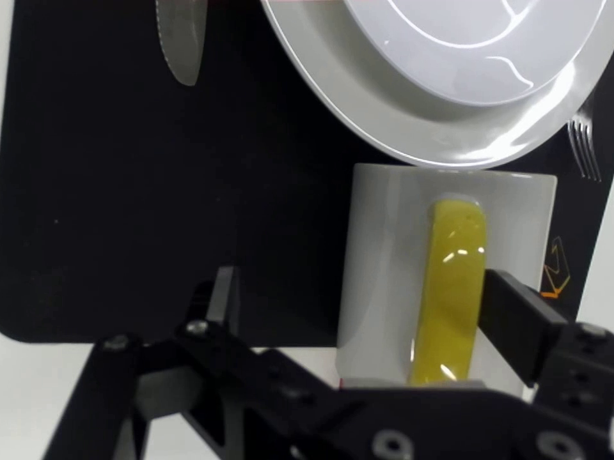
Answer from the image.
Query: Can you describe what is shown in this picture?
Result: A black gripper reaches around a white mug with a yellow handle lying on its side, with white dishes and cutlery set on a black mat.
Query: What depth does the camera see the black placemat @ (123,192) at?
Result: Around 18 centimetres
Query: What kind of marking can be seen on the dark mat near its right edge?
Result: An orange line design
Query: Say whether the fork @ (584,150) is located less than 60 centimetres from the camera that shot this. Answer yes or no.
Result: Yes
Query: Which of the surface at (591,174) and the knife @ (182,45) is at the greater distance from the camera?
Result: The surface at (591,174)
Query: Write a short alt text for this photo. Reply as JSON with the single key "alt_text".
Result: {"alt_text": "A black robot gripper over a white mug with a yellow handle, beside stacked white dishes on a black mat"}
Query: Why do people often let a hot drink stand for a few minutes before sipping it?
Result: They let it cool so that it doesn't burn their mouth.
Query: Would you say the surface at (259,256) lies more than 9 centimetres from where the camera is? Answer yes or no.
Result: Yes
